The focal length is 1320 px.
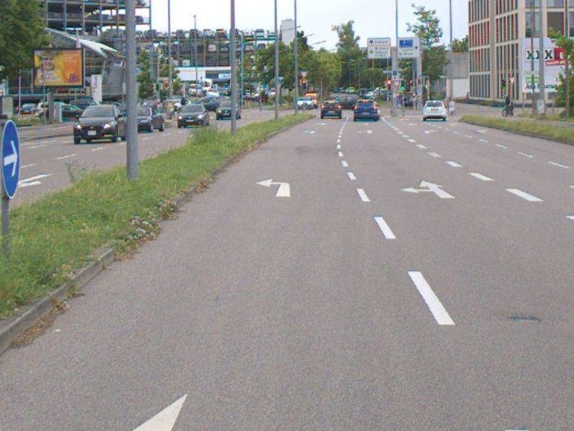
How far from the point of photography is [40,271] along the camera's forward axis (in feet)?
32.6

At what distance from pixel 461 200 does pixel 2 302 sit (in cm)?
1335

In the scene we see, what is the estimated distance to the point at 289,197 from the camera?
21.8 m

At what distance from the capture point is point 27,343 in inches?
332

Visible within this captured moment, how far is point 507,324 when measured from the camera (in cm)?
937

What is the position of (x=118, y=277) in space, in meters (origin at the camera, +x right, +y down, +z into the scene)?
(-1.45, 0.50, 11.62)

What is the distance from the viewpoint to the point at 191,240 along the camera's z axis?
14795 millimetres

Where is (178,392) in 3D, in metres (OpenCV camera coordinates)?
(-0.57, 0.88, 7.13)

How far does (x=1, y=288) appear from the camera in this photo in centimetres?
908

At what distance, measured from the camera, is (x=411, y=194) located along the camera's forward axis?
74.7 feet

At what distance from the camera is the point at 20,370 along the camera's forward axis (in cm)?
764

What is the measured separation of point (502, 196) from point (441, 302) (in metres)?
12.3

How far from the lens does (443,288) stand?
36.6 ft

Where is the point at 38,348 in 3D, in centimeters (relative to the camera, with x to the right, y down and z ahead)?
(-154, 78, 841)
